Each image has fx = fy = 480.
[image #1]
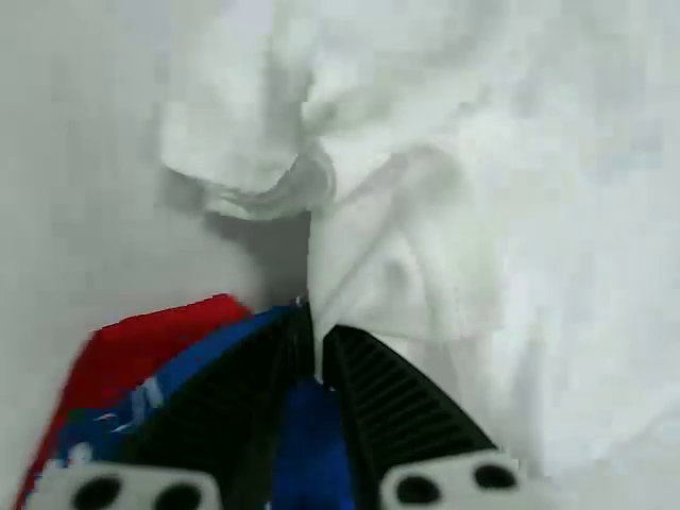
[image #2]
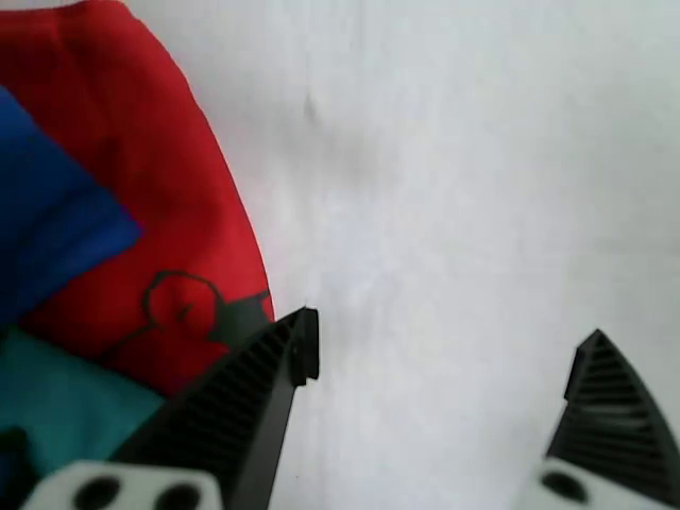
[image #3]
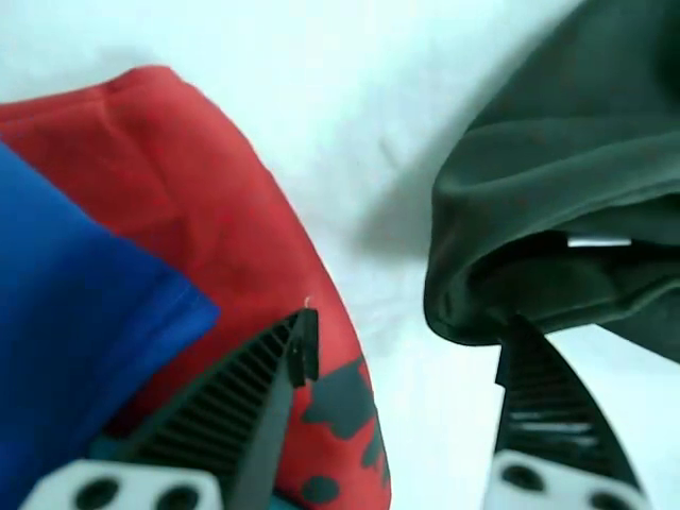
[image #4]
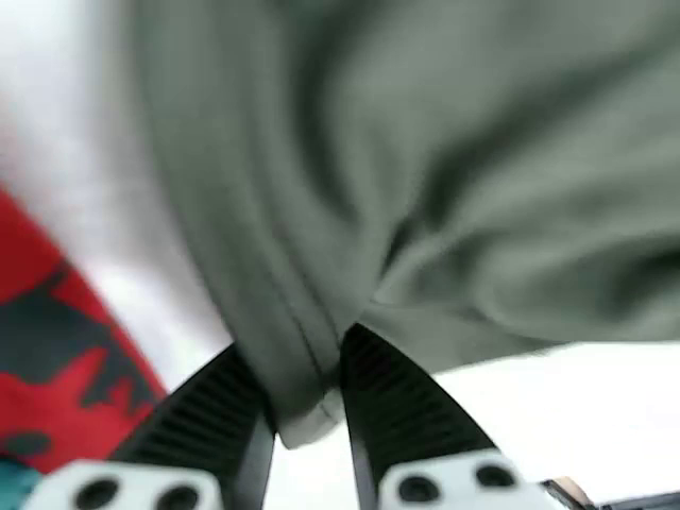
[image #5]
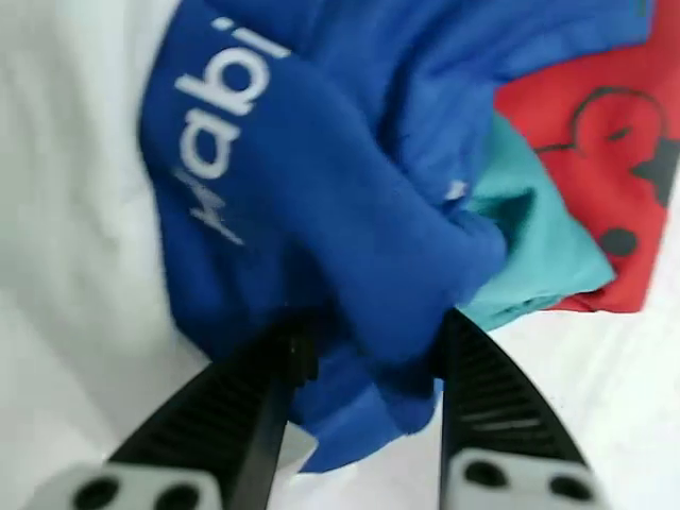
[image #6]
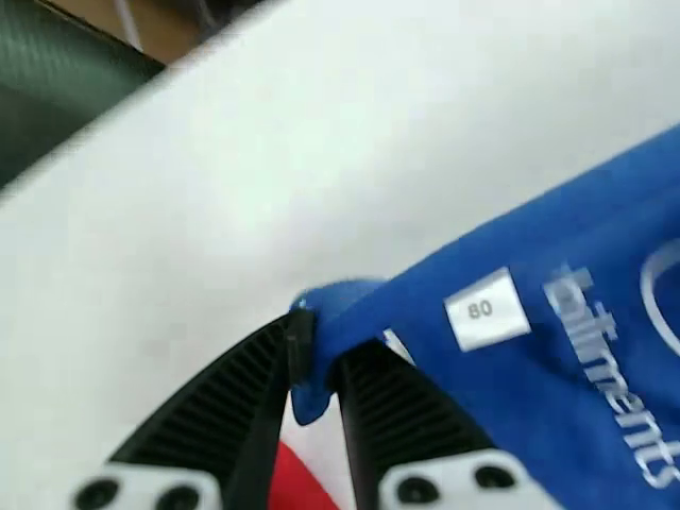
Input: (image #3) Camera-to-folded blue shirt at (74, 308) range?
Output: 0.137 m.
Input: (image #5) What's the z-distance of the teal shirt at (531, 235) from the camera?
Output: 0.138 m.
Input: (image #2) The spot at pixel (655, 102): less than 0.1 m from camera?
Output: No.
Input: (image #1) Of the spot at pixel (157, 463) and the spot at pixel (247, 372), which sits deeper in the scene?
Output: The spot at pixel (247, 372).
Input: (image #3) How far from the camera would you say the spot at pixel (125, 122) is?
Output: 0.131 m.
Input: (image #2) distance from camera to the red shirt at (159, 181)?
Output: 0.156 m.
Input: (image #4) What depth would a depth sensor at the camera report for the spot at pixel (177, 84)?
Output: 0.089 m.
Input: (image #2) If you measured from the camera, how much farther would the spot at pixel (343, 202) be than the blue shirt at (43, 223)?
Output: 0.023 m.
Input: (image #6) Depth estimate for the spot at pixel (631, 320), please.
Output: 0.170 m.
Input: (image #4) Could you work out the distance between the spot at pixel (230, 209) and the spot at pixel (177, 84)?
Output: 0.027 m.
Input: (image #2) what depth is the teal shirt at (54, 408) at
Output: 0.147 m.
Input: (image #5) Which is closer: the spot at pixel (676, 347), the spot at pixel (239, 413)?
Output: The spot at pixel (239, 413).
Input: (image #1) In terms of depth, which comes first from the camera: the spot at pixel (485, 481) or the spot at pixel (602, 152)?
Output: The spot at pixel (485, 481).
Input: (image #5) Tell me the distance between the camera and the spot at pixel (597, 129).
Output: 0.147 m.
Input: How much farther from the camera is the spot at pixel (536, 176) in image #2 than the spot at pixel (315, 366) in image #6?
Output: 0.044 m.
